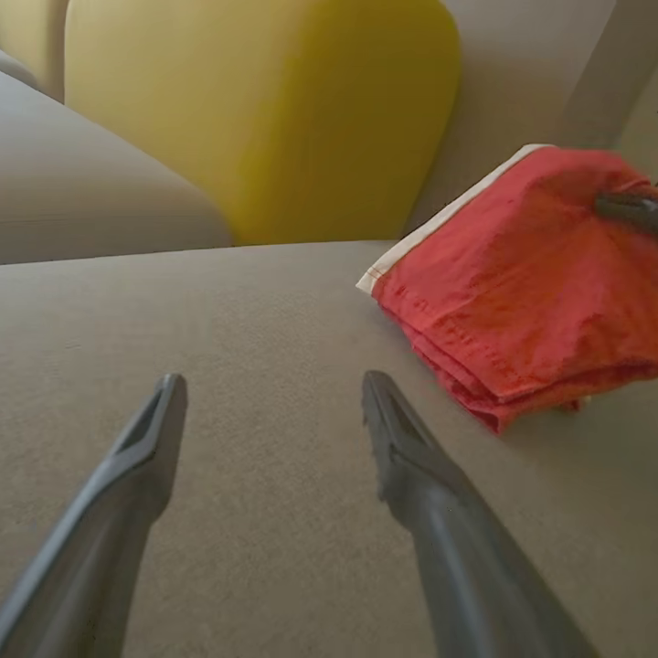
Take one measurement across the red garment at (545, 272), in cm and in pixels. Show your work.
Real span: about 15.2 cm
Opposite edges: (480, 191), (631, 381)
Apparent span = sqrt((631 - 480)^2 + (381 - 191)^2) = 243 px
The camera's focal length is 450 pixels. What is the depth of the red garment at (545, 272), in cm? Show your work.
Distance from the camera = focal length * real span / apparent span = 450 * 15.2 / 243 = 28.1 cm
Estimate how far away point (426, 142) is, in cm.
74.2
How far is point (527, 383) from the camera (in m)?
0.26
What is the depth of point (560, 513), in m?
0.23
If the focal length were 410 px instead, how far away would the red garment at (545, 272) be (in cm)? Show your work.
Distance from the camera = focal length * real span / apparent span = 410 * 15.2 / 243 = 25.6 cm
